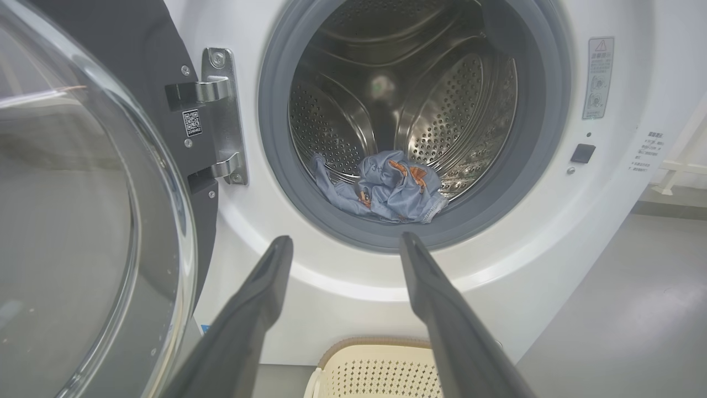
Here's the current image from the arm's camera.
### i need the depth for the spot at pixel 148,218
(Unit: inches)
6.5 in

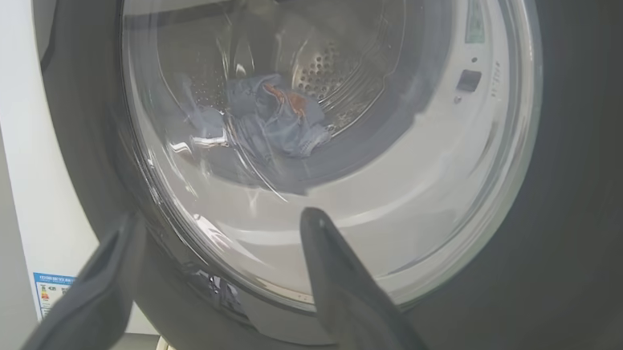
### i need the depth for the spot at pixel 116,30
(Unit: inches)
13.3 in

